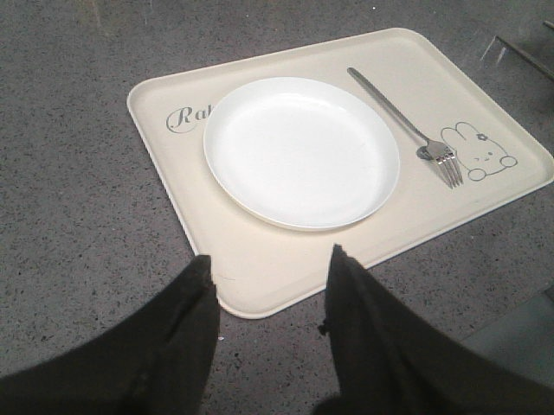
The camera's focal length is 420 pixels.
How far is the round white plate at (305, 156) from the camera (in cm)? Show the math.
Real span: about 18.1 cm
Opposite edges: (206, 127), (397, 181)
Span in the image = sqrt((397 - 206)^2 + (181 - 127)^2) = 198 px
Distance from the camera = focal length * real span / span in the image = 420 * 18.1 / 198 = 38.4 cm
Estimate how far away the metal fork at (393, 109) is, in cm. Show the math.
Real span: about 17.7 cm
Opposite edges: (352, 67), (462, 180)
Span in the image = sqrt((462 - 352)^2 + (180 - 67)^2) = 158 px
Distance from the camera = focal length * real span / span in the image = 420 * 17.7 / 158 = 47.1 cm
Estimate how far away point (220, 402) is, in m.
0.274
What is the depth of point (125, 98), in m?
0.422
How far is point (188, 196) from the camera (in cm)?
36.3
